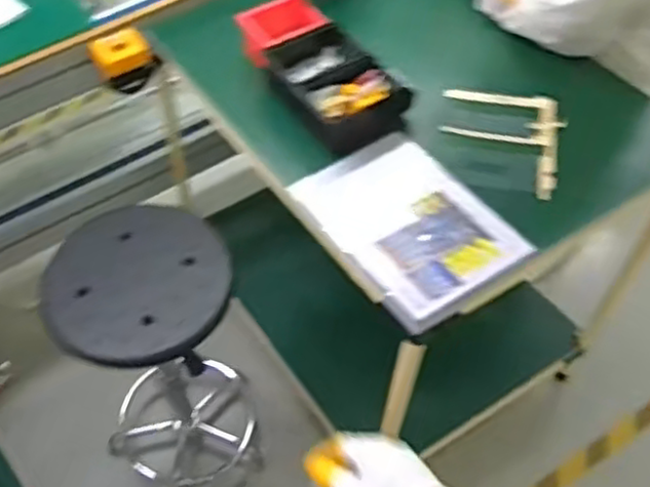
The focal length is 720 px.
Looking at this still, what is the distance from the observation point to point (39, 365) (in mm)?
1954

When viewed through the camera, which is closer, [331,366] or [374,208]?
[374,208]

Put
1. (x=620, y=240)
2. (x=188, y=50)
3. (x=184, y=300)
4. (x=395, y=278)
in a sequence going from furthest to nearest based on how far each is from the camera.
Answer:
(x=620, y=240), (x=188, y=50), (x=184, y=300), (x=395, y=278)

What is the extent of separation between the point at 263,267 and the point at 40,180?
677 millimetres

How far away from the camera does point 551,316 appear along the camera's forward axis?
180.2cm

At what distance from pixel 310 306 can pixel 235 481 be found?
484 millimetres

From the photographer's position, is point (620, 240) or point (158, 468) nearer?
point (158, 468)

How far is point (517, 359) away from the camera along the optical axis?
1782mm

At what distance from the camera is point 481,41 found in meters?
1.47

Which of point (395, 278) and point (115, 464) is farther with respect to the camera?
point (115, 464)

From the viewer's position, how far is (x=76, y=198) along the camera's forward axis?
1.74 m

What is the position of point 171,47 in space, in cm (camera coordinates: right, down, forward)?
(-29.6, -37.6, 137.5)

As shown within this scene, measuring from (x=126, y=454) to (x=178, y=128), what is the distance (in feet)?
2.67

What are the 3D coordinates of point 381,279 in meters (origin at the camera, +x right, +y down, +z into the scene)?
(0.079, 0.054, 1.066)

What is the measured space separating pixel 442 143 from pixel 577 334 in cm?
81.3

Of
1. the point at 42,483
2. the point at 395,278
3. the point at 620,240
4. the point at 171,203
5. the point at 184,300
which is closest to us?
the point at 395,278

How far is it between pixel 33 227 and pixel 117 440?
0.58 meters

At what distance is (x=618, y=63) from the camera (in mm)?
1434

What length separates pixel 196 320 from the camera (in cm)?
116.2

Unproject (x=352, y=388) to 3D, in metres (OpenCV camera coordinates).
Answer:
(0.064, 0.358, 1.783)

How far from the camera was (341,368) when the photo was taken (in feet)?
5.95

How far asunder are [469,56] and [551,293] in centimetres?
95.8

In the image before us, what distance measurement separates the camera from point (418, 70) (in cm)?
138.9
